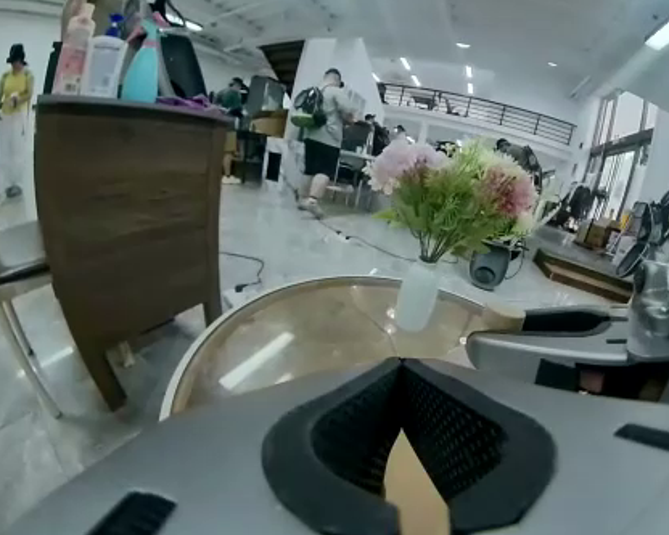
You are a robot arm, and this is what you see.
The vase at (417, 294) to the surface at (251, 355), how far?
0.9 ft.
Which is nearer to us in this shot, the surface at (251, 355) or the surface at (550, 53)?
The surface at (251, 355).
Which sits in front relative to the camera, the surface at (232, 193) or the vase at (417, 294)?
The vase at (417, 294).
